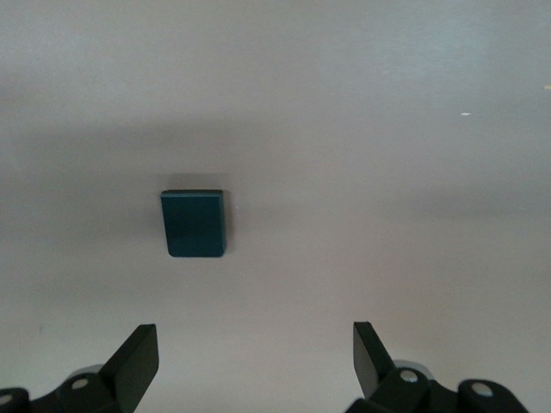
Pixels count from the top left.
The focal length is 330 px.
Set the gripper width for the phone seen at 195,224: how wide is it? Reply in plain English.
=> In reality, the phone seen at 195,224 is 7.2 cm wide.
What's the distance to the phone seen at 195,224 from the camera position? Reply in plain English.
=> The distance from the camera to the phone seen at 195,224 is 39.3 cm.
